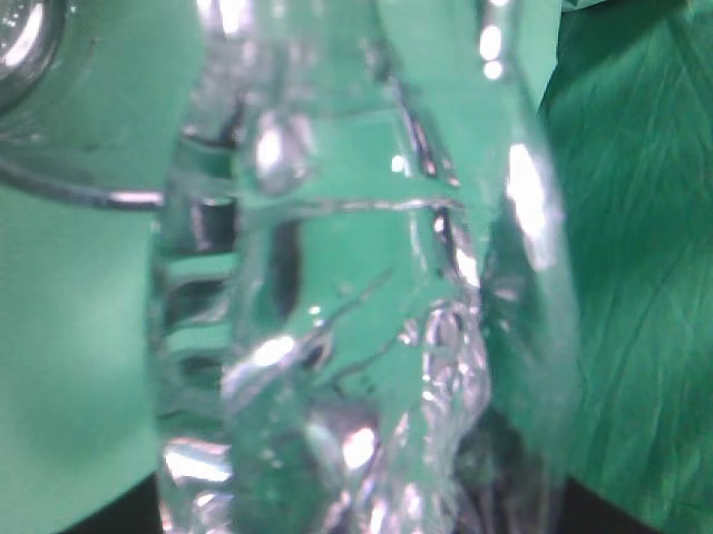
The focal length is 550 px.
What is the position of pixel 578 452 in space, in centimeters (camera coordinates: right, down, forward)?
(15.4, 14.4, 38.6)

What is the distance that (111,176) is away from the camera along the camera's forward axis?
14.8 cm

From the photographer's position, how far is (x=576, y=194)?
46.6cm

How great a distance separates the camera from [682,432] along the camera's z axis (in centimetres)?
36.8

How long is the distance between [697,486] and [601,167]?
0.820 feet

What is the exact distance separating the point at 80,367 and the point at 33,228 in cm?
3.9

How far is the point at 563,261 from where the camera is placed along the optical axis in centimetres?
44.2

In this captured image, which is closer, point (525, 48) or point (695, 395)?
point (695, 395)

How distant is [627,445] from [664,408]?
1.40 inches

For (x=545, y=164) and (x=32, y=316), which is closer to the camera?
(x=32, y=316)

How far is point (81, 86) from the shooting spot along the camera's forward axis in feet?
0.470

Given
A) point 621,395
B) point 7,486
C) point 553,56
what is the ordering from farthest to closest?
point 553,56, point 621,395, point 7,486

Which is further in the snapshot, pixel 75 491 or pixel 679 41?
pixel 679 41

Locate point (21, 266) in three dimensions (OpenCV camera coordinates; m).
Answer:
(-0.078, 0.004, 0.128)

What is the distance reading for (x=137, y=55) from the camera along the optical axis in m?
0.160

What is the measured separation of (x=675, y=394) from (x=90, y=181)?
0.390 m

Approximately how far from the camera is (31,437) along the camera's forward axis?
0.444 feet

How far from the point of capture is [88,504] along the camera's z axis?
15.1 centimetres

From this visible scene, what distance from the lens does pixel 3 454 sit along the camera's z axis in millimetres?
130

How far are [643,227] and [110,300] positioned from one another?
406 millimetres

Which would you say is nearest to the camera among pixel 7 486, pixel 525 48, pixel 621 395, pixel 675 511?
pixel 7 486

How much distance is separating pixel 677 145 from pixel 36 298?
0.473 metres

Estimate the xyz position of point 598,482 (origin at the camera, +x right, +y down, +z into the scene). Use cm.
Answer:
(16.3, 16.0, 37.5)
